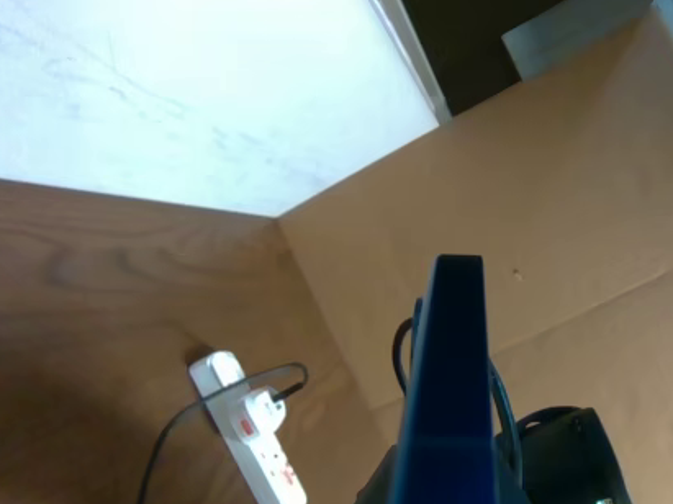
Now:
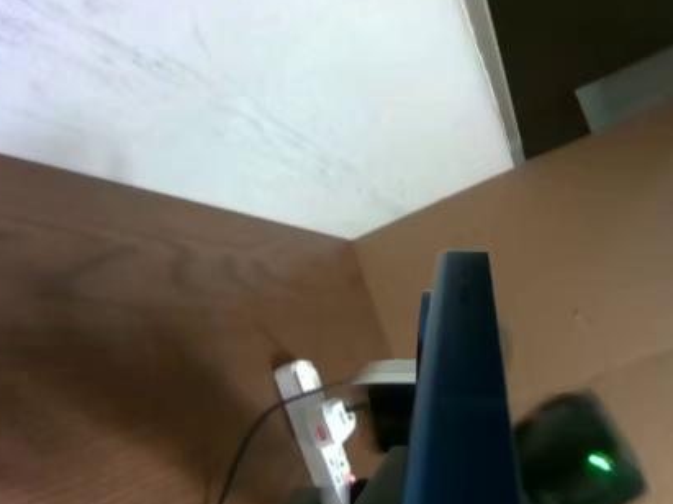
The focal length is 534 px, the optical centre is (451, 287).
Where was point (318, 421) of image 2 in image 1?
[241, 414]
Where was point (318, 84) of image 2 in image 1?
[182, 41]
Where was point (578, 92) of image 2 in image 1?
[506, 38]
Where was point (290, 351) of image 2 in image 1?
[207, 342]
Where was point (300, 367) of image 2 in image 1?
[218, 359]
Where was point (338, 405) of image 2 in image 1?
[263, 394]
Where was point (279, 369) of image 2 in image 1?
[194, 364]
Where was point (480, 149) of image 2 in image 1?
[399, 110]
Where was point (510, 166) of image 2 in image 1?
[435, 124]
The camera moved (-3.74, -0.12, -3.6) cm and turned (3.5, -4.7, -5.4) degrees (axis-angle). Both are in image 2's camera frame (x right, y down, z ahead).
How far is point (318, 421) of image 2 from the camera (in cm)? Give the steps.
In image 1: (241, 414)
Lens distortion: small
Without the rotation = (241, 414) rotated by (-3.5, 4.7, 5.4) degrees = (275, 427)
Parallax in x = 275 − 318 = -43 px
Pixels from centre = 275 − 451 = -176 px
Depth = (focal length × move right − pixels from centre × move ahead) / parallax = (534 × (-3.74) − (-176) × (-3.6)) / (-43) = (-1997.16 − 633.6) / (-43) = -2630.76 / (-43) = 61.2 cm
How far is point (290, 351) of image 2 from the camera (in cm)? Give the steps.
In image 1: (207, 342)
Lens distortion: small
Without the rotation = (207, 342) rotated by (-3.5, 4.7, 5.4) degrees = (251, 352)
Parallax in x = 251 − 290 = -39 px
Pixels from centre = 251 − 451 = -200 px
Depth = (focal length × move right − pixels from centre × move ahead) / parallax = (534 × (-3.74) − (-200) × (-3.6)) / (-39) = (-1997.16 − 720) / (-39) = -2717.16 / (-39) = 69.7 cm
